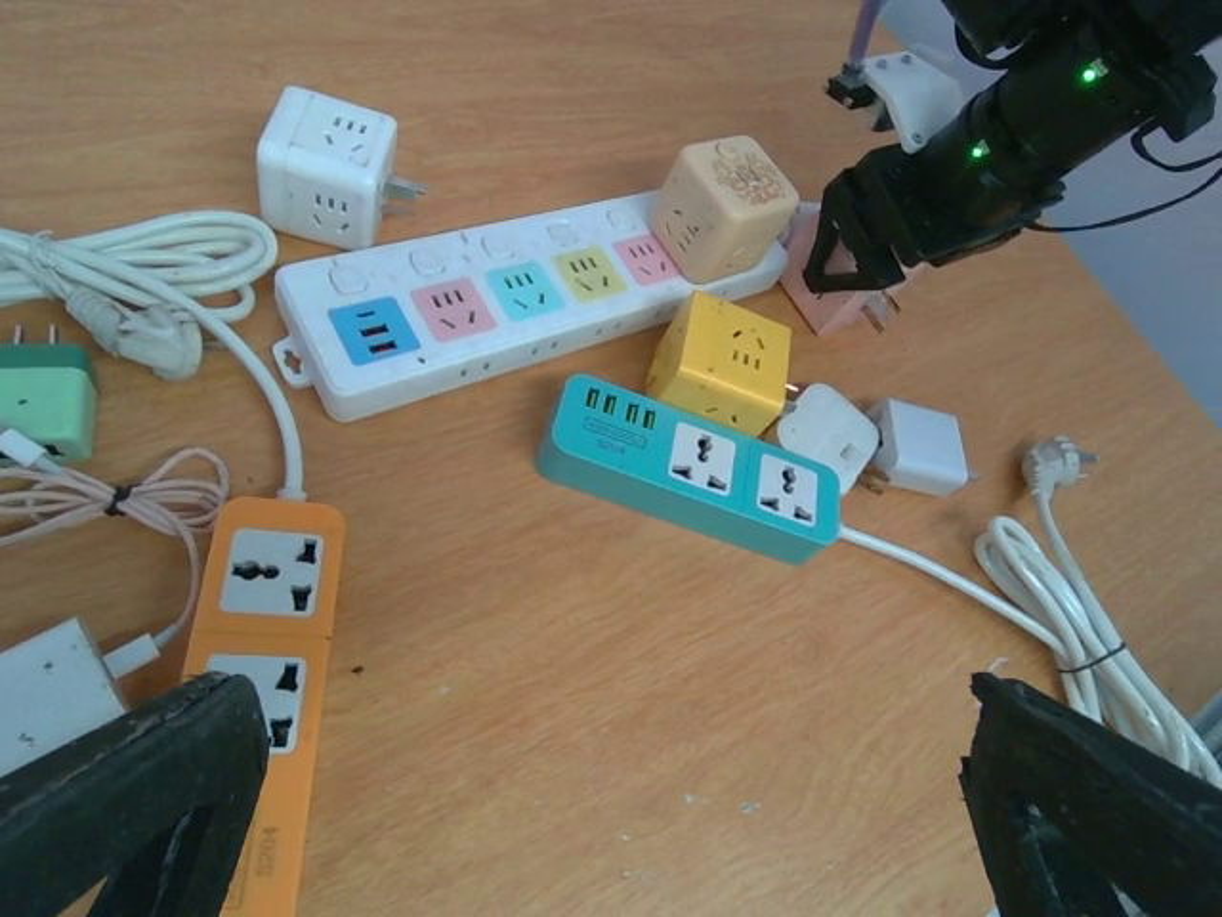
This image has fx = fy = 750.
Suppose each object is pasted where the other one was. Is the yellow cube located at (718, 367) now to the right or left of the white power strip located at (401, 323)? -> Left.
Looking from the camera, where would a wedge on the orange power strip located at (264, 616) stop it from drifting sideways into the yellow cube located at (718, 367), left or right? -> Right.
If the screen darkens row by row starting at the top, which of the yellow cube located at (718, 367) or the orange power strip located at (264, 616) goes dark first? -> The yellow cube.
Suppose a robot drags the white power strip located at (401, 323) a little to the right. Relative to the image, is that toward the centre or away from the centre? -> Toward the centre.
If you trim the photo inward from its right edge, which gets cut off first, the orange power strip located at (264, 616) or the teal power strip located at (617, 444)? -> The teal power strip.
